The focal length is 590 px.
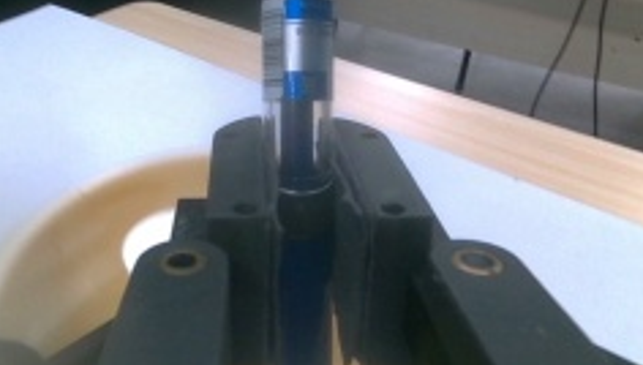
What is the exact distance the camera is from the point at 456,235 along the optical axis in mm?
266

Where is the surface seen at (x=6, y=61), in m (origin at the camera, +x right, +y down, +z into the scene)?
(-0.221, -0.085, 0.386)

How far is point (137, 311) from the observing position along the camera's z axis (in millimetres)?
60

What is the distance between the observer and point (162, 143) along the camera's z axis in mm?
312

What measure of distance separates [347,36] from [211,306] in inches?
82.92

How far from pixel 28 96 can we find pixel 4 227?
12.8 centimetres

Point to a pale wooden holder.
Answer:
[61, 262]

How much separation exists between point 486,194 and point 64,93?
0.828 feet

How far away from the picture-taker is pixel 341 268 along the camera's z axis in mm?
85

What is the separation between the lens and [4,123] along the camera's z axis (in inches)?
12.59

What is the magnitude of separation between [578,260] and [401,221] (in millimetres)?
208

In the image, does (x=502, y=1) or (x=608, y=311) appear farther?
(x=502, y=1)

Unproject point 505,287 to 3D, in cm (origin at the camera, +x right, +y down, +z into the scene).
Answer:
(2.0, 1.1, 6.9)

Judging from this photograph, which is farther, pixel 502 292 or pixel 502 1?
pixel 502 1

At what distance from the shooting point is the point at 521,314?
6.5 centimetres

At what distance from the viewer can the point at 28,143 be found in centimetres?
30.6

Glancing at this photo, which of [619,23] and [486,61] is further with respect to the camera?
[486,61]

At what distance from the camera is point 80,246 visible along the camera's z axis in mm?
124
